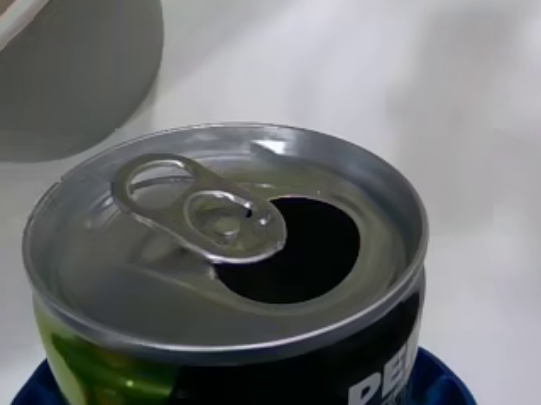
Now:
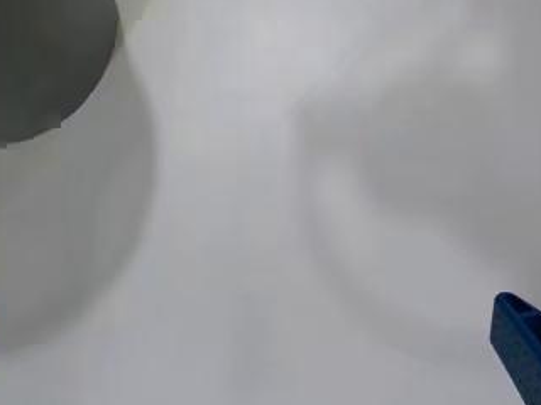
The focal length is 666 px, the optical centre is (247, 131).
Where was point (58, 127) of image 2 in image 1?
[53, 161]
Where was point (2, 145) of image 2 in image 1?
out of view
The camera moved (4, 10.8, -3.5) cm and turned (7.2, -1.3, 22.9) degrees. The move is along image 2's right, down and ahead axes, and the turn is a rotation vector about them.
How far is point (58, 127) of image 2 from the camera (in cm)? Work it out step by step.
In image 1: (53, 161)
Lens distortion: small
With the camera's turn undone = (53, 161) rotated by (-7.2, 1.3, -22.9) degrees = (109, 315)
Shift in y = 315 − 127 = 188 px
Pixels from centre = 315 − 131 = 184 px
Depth = (focal length × move down − pixels from centre × move ahead) ÷ shift = (666 × 10.8 − 184 × (-3.5)) ÷ 188 = (7192.8 − (-644)) ÷ 188 = 7836.8 ÷ 188 = 41.7 cm
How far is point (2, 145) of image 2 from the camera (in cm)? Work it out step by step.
In image 1: out of view, so can't triangulate
Depth by eye ≈ 41.6 cm
